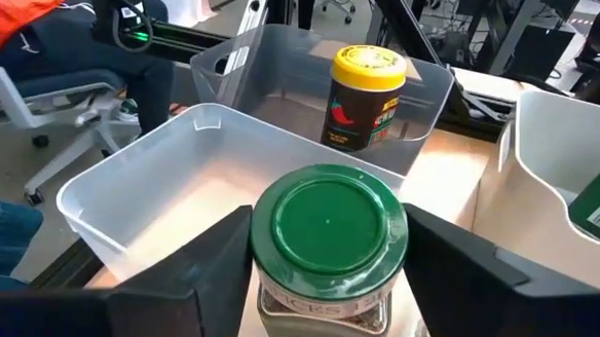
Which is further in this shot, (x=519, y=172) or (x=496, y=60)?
(x=496, y=60)

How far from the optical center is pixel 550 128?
28.7 cm

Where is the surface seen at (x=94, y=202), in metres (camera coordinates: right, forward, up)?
(-0.124, 0.195, -0.021)

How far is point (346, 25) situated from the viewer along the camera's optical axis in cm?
240.6

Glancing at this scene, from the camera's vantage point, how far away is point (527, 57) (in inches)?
64.18

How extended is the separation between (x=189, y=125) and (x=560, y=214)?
9.85 inches

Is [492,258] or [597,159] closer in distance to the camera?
[492,258]

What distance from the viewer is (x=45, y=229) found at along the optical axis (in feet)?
3.75

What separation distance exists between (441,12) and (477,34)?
0.52m

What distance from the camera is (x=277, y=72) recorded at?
1.240ft

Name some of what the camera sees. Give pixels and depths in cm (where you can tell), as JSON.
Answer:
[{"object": "green lid", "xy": [328, 228], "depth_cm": 9.0}, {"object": "yellow-lidded jar", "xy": [366, 95], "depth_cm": 21.8}, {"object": "clear bin", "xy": [166, 191]}]

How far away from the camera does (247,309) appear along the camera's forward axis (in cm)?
20.2

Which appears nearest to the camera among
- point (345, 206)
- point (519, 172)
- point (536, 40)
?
point (345, 206)

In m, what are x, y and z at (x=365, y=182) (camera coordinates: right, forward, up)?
(0.019, 0.100, -0.004)

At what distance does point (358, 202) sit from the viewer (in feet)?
0.31

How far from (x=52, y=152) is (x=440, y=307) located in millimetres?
1741

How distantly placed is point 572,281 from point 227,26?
2.65 m

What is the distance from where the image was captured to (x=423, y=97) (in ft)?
0.98
